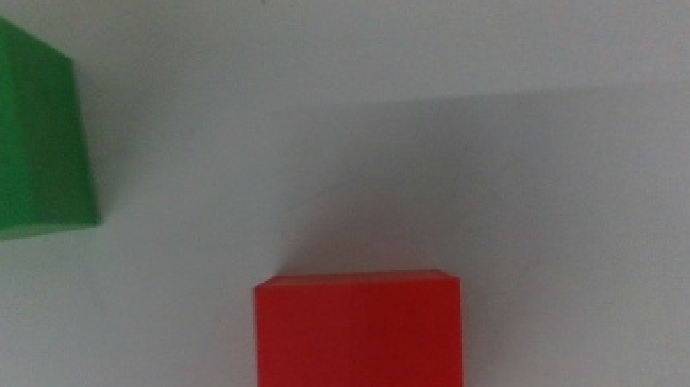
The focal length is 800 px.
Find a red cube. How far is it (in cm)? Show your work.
Location: (360, 377)
Edges: (259, 385), (461, 378)
Span in pixels = √((461 − 259)² + (385 − 378)²) = 202 px
Physical span ≈ 4.7 cm
Depth = focal length × physical span / span in pixels = 800 × 4.7 / 202 = 18.6 cm
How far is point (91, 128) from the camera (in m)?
0.23
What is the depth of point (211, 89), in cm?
23.3
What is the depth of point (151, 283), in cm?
23.9
